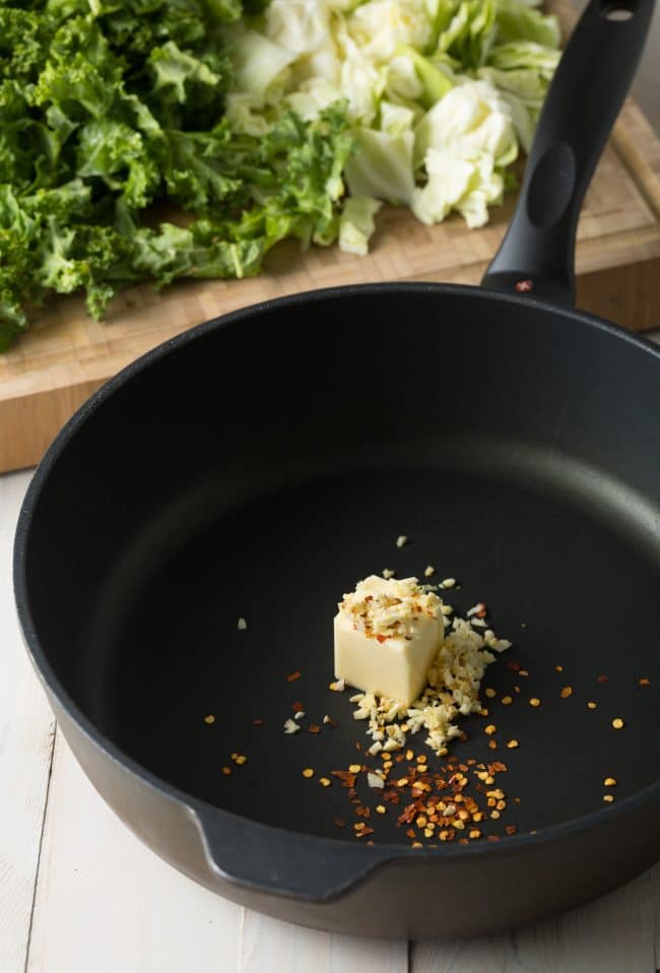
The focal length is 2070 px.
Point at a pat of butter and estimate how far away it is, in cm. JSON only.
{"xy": [388, 637], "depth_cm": 73.5}
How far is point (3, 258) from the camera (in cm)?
90.2
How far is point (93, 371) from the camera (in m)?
0.881
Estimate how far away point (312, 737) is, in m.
0.744
